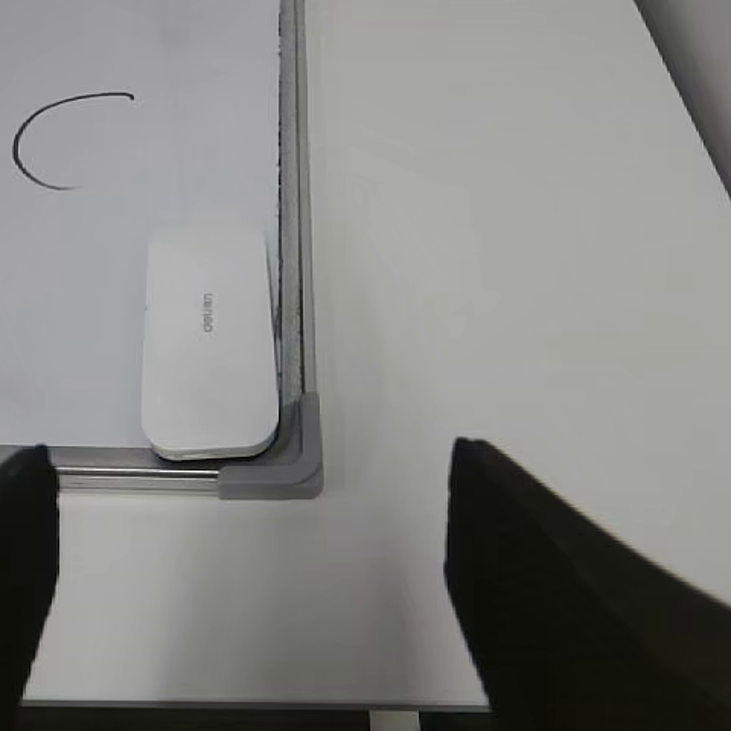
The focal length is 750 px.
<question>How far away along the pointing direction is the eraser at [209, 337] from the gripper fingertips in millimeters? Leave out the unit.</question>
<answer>233</answer>
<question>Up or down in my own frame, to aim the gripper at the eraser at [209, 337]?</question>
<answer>down</answer>
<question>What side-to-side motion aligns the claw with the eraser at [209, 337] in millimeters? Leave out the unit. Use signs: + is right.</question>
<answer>-16</answer>
